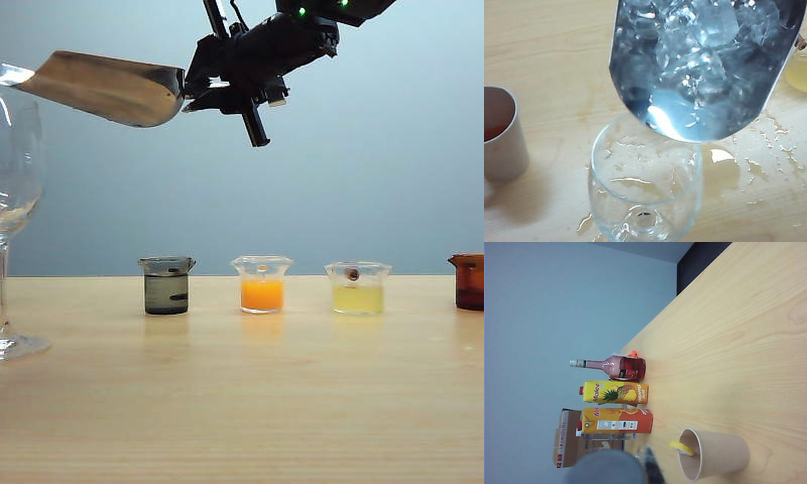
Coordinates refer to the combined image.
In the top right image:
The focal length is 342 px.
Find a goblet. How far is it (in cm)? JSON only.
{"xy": [646, 188], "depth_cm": 40.7}
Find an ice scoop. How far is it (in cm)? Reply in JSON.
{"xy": [638, 67], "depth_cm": 20.6}
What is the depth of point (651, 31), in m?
0.215
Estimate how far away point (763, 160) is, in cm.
44.3
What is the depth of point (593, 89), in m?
0.493
